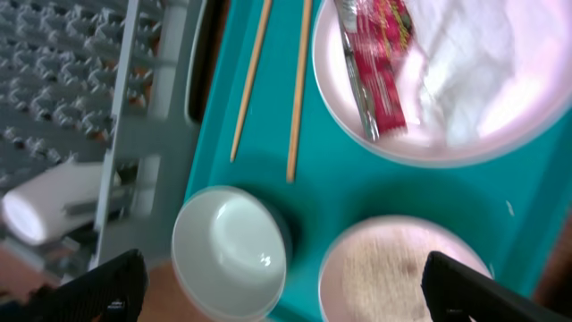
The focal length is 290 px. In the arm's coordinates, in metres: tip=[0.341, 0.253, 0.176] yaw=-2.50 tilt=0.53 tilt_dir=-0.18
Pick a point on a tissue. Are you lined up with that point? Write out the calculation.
Tissue: at (465, 54)
Going straight down, the gripper lands at: (356, 190)
Error right in the picture ~ 0.079 m
Error up in the picture ~ 0.107 m
Picture right, in the arm's axes = (cos(yaw), sin(yaw)) = (cos(-2.50), sin(-2.50)) = (-0.801, -0.598)
Picture up, in the arm's axes = (-sin(yaw), cos(yaw)) = (0.598, -0.801)
Move = error right * picture right + error up * picture up = 0.079 * (-0.801, -0.598) + 0.107 * (0.598, -0.801) = (0.001, -0.133) m
New position = tip + move = (0.341, 0.253) + (0.001, -0.133) = (0.342, 0.120) m
Distance to move = sqrt(0.001**2 + (-0.133)**2) = 0.133 m
Lined up (within 0.02 m)? 0.133 >= 0.02, so no
